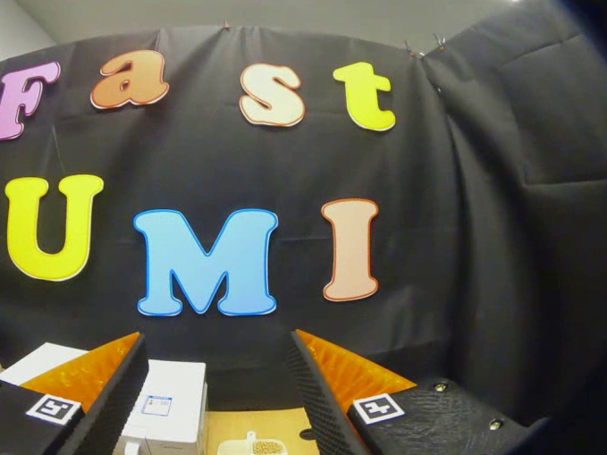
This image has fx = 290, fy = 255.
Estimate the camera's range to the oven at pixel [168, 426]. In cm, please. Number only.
30.3
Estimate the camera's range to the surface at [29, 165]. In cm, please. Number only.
47.8
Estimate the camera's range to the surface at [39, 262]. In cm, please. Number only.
48.0
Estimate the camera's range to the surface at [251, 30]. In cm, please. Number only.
74.0
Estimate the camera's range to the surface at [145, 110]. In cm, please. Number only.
60.1
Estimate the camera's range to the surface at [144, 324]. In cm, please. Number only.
57.4
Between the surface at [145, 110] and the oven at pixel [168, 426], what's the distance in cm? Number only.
80.3
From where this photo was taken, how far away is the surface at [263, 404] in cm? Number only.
64.0
